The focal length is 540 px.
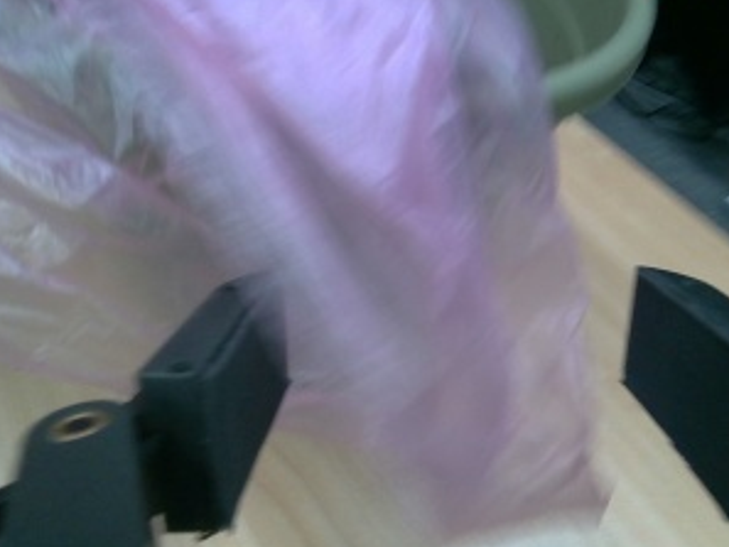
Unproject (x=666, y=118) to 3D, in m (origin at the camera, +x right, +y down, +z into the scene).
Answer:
(0.969, -0.497, 1.622)

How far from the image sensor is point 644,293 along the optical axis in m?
0.091

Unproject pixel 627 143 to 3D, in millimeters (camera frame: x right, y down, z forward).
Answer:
(783, -389, 1521)

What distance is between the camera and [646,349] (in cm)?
8.9

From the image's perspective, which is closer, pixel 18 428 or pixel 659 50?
pixel 18 428

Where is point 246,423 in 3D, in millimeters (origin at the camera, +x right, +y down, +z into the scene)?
(-16, 21, 78)

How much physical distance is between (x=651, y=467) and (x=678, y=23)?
1.914 metres

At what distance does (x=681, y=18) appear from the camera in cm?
166.4

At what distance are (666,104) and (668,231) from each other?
1580 mm

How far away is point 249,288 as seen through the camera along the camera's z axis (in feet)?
0.280

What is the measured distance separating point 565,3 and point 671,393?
0.568ft

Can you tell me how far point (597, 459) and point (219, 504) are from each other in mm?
254

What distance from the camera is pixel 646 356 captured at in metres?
0.089

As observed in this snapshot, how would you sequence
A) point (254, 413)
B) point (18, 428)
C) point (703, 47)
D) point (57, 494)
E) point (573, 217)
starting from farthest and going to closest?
point (703, 47) → point (573, 217) → point (18, 428) → point (254, 413) → point (57, 494)

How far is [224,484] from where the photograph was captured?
0.233 feet

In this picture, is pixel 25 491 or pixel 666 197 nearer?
pixel 25 491

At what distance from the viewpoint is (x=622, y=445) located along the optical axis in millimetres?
277

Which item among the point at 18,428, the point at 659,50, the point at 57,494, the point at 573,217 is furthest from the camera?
the point at 659,50

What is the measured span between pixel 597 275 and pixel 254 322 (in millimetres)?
318

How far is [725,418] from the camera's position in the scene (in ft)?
0.226

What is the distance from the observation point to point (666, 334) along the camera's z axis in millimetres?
83

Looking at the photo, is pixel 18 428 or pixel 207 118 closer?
pixel 207 118

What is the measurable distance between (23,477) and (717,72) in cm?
182.4
